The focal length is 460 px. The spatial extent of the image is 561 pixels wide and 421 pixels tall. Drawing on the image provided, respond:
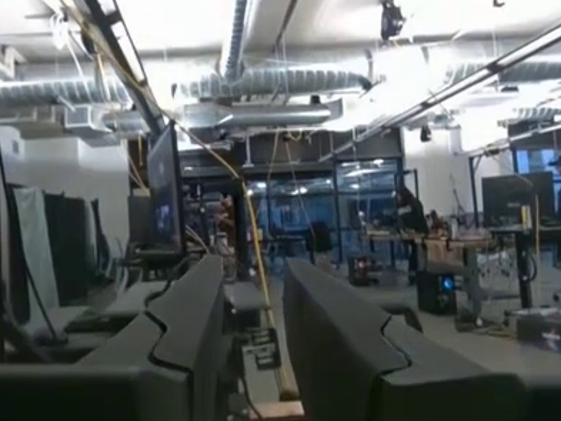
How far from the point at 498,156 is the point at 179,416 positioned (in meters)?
6.50

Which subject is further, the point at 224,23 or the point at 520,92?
the point at 520,92

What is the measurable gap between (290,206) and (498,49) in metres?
2.92

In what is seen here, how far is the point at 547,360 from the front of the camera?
3929 mm

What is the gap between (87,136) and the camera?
560.9 cm

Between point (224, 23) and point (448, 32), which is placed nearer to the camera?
point (224, 23)

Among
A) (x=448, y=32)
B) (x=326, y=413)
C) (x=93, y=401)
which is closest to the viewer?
(x=93, y=401)

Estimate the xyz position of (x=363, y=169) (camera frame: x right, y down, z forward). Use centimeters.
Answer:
(106.5, -55.2, 633.2)

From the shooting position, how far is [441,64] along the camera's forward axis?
4932 mm

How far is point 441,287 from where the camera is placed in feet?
18.26

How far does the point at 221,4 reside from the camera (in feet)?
11.70

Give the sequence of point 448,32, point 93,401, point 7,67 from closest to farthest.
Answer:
point 93,401
point 7,67
point 448,32

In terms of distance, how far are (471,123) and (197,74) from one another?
3.47 meters

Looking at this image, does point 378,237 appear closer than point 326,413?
No

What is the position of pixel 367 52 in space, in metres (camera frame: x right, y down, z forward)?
(0.903, -1.684, 5.035)

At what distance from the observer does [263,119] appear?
5.96 m

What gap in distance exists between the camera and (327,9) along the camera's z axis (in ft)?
13.78

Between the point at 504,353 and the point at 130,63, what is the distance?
3736 mm

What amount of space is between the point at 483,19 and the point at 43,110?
16.047ft

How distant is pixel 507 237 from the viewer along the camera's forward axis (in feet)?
16.49

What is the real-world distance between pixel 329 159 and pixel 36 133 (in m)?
3.82

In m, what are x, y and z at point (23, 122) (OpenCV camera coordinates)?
(-3.227, -1.112, 5.396)

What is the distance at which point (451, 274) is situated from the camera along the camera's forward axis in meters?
5.55
